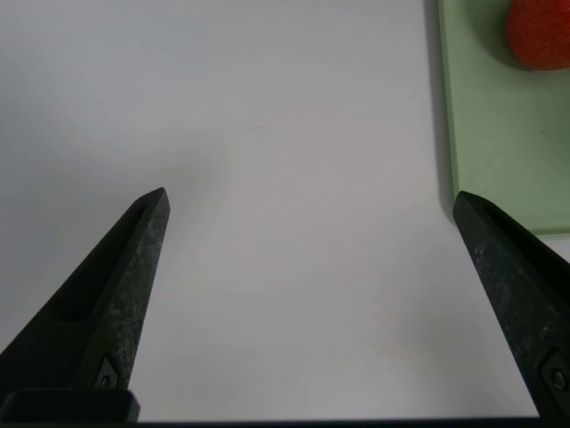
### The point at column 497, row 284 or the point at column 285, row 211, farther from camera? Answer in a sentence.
The point at column 285, row 211 lies farther out.

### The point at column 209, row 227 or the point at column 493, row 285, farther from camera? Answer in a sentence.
The point at column 209, row 227 lies farther out.

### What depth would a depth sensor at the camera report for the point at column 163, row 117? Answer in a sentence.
It's roughly 0.27 meters from the lens.

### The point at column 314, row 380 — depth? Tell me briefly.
Around 0.27 meters.

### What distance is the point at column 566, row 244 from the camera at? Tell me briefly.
Approximately 0.31 meters.

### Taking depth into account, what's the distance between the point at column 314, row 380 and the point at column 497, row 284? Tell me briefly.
roughly 0.20 meters

